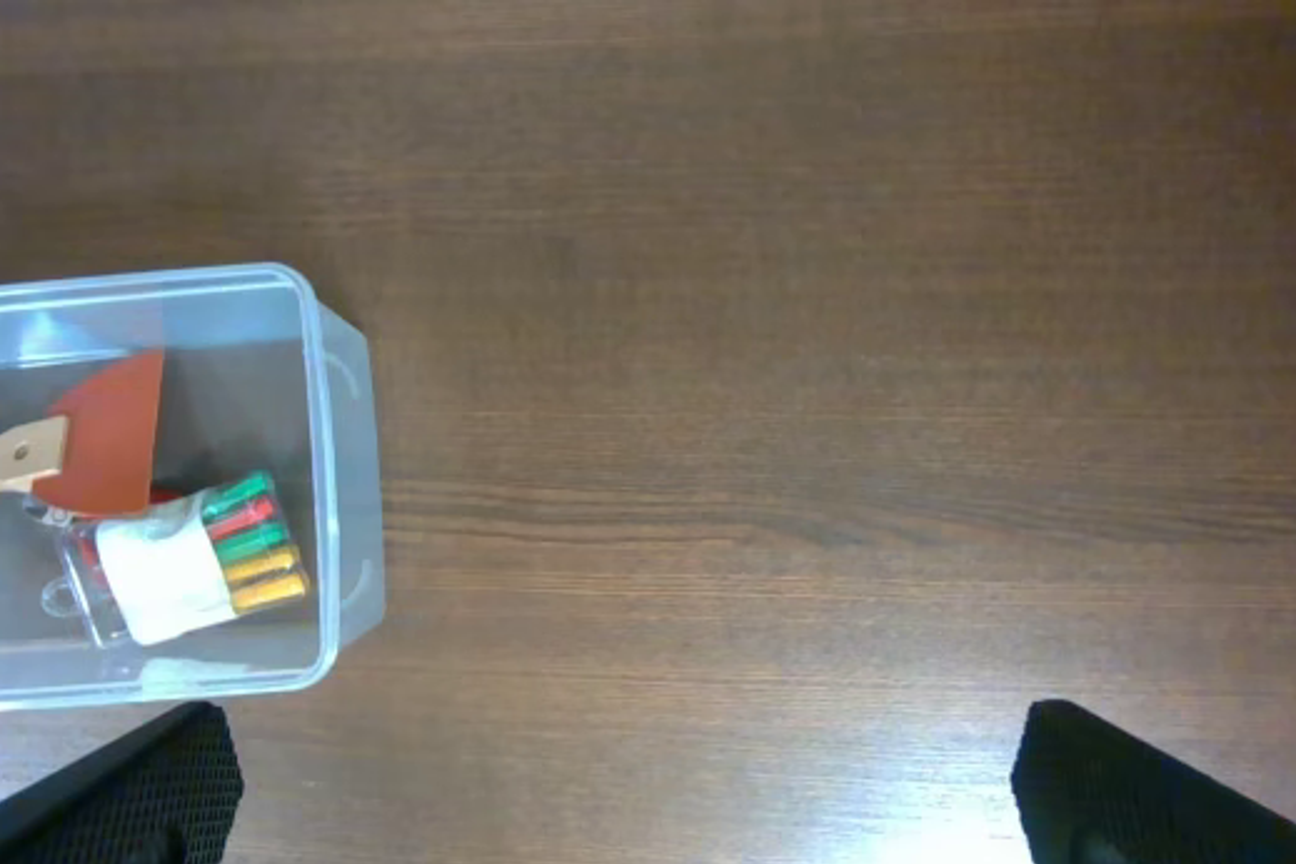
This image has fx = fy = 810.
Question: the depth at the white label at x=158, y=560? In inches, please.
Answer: 15.8 inches.

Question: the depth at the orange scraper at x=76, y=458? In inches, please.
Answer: 16.8 inches.

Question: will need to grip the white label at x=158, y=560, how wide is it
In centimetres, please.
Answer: 5.3 centimetres.

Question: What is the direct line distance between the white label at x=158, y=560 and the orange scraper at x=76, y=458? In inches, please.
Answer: 3.2 inches.

